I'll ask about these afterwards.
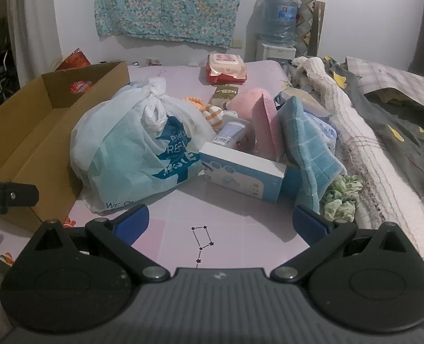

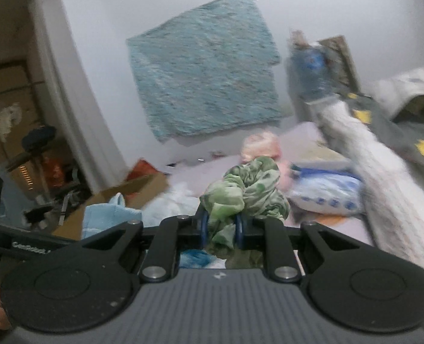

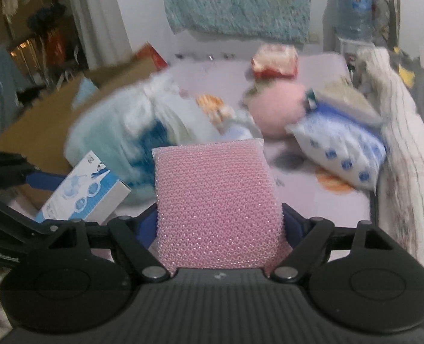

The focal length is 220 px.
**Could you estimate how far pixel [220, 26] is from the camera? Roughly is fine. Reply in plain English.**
It's 1506 millimeters away.

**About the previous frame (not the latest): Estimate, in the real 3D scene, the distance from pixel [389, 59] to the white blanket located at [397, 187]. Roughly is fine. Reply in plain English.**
Somewhere around 1758 millimeters.

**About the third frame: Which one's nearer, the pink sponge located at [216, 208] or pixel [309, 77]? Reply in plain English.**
The pink sponge located at [216, 208] is nearer.

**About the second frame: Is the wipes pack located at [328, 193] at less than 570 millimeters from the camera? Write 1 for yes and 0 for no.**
1

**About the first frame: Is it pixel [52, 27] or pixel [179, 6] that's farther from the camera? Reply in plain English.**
Pixel [179, 6] lies farther out.

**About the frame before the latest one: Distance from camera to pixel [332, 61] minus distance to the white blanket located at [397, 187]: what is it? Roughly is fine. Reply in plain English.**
Around 1079 millimeters, I think.

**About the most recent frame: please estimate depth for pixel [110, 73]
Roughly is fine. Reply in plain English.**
About 490 millimeters.

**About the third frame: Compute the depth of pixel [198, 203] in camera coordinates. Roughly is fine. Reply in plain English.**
119 millimeters, roughly.

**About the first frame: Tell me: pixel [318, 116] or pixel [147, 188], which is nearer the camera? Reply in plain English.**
The nearer one is pixel [147, 188].

